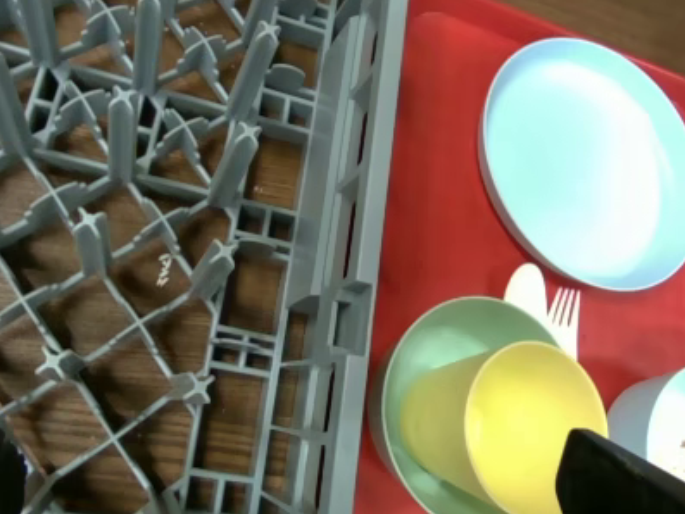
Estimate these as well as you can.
Can you tell if the surface at <463, 83> is more than 9.2 in away from the camera? yes
I'd like the distance from the camera to the surface at <16, 283>. 10.0 in
Can you tell me whether the surface at <306, 488> or the surface at <521, 259> is closer to the camera? the surface at <306, 488>
camera to the surface at <159, 475> distance pls 10.5 in
